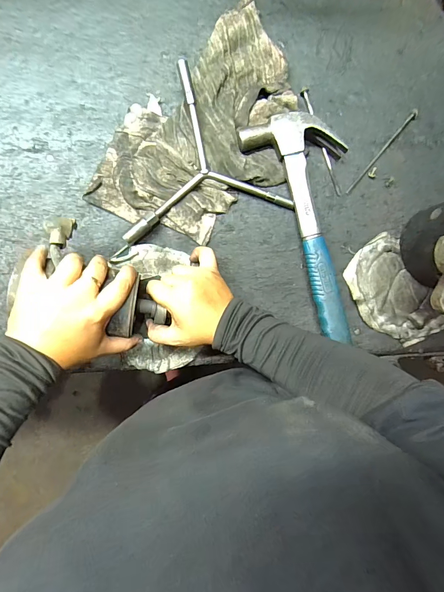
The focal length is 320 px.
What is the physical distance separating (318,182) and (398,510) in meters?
0.385

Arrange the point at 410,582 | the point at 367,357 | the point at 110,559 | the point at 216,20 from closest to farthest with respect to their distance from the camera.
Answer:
the point at 410,582, the point at 110,559, the point at 367,357, the point at 216,20

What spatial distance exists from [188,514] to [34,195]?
407 mm

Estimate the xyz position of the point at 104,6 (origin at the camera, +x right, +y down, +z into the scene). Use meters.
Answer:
(-0.154, -0.378, 0.420)

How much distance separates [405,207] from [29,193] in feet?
1.644

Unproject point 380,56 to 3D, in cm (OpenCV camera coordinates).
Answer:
(21.6, -32.7, 43.9)

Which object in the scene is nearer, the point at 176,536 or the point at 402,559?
the point at 402,559

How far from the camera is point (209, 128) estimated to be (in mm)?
406

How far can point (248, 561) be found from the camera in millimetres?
143

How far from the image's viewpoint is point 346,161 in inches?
17.17

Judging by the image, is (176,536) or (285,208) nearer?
(176,536)

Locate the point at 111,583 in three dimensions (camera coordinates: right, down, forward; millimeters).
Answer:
(-50, 131, 147)

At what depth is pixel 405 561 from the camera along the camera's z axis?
133 mm

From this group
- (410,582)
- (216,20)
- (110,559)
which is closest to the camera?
(410,582)

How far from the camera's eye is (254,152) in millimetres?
420

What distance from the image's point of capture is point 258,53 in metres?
0.427

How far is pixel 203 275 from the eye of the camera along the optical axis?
1.225ft

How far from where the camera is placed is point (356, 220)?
0.440 metres

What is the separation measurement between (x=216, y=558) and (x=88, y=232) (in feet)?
1.240

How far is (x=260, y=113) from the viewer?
417 millimetres

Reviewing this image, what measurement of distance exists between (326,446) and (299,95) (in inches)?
17.13

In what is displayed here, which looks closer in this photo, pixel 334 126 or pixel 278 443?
pixel 278 443

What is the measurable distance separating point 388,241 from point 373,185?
8.0cm
